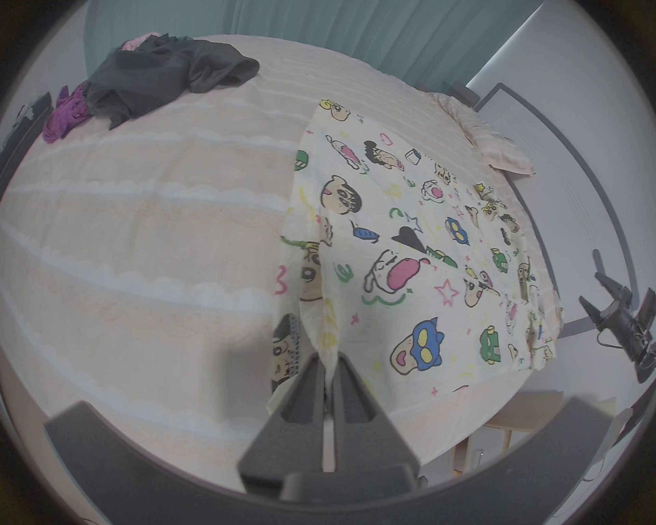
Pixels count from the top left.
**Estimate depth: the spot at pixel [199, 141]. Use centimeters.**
about 13.0 centimeters

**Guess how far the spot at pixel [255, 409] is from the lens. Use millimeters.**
about 78 millimeters

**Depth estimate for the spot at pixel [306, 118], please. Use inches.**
about 7.5 inches

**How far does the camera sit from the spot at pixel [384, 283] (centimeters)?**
about 12.0 centimeters

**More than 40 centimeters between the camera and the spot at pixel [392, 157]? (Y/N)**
N

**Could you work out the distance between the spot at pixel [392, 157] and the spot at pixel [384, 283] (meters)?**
about 0.190 meters

